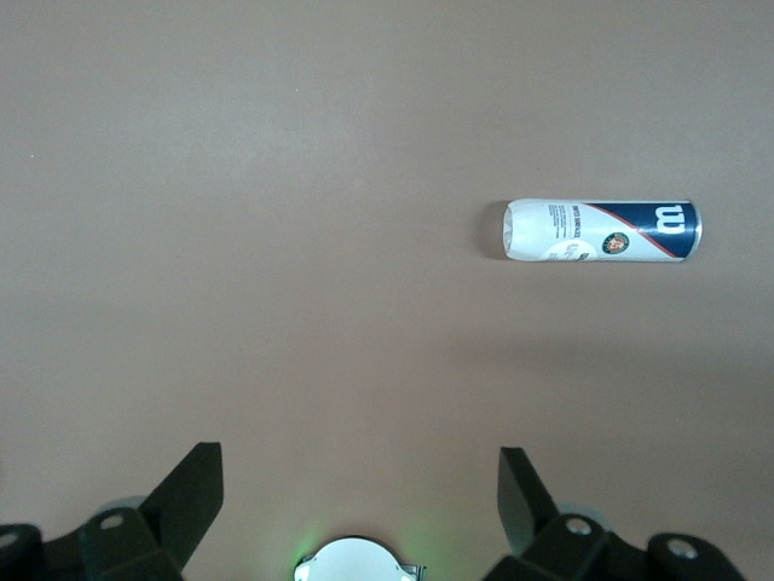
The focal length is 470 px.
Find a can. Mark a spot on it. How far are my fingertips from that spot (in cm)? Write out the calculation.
Where the fingertips would meet: pixel (361, 473), depth ~ 16.4 cm
Can: pixel (613, 230), depth ~ 53.2 cm
Forward = object depth - fingertip depth = 53.2 - 16.4 = 36.8 cm
Right of the fingertips ~ 26.5 cm
Down from the fingertips ~ -13.6 cm
Distance = sqrt(forward**2 + right**2 + down**2) = sqrt(36.8**2 + 26.5**2 + (-13.6)**2) = 47.3 cm
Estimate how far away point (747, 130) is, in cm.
57.3
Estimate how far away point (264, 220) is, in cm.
62.3
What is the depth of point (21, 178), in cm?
62.7
